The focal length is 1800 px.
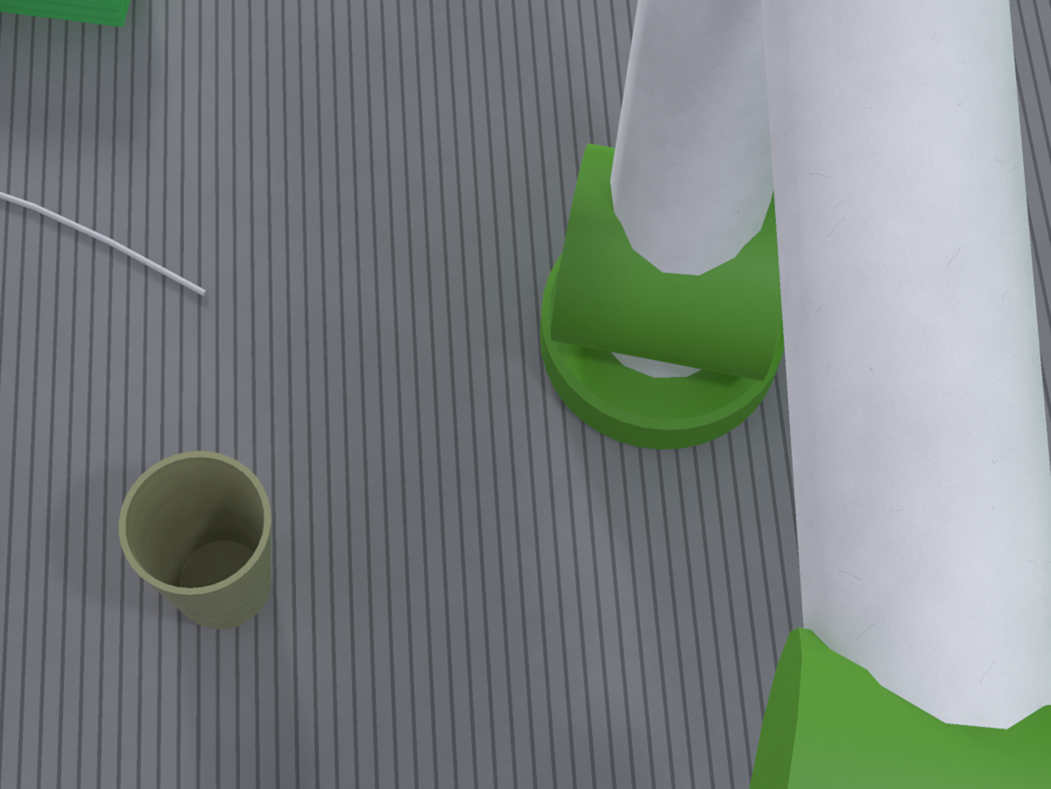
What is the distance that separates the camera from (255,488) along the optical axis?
816mm

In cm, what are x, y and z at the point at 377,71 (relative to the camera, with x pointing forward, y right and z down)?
(101.1, -8.3, -18.1)

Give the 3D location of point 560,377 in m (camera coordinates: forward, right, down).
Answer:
(0.911, 0.018, -0.009)

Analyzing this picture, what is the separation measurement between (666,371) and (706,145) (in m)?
0.17

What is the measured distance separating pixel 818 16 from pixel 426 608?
0.45 metres

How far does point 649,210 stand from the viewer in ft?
2.62

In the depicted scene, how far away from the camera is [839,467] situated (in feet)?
1.65

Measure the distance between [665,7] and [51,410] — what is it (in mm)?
400

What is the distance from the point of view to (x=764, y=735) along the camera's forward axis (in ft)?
1.81

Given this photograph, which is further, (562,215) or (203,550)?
(562,215)

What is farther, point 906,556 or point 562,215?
point 562,215

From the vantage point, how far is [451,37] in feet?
3.35

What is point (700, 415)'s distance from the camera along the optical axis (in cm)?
89.5

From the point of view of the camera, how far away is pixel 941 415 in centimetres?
49.3

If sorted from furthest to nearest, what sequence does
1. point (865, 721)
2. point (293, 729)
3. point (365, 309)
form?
point (365, 309), point (293, 729), point (865, 721)

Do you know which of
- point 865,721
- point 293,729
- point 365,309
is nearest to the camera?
point 865,721

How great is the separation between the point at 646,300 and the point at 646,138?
0.285 feet

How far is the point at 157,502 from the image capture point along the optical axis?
2.741 ft

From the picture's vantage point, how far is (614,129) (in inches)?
39.35

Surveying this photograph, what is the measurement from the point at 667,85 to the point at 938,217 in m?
0.26

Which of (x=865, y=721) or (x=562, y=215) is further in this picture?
(x=562, y=215)

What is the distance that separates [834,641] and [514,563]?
40.9 cm

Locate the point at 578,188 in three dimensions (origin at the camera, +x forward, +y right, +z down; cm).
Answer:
(82.7, 2.4, -9.4)
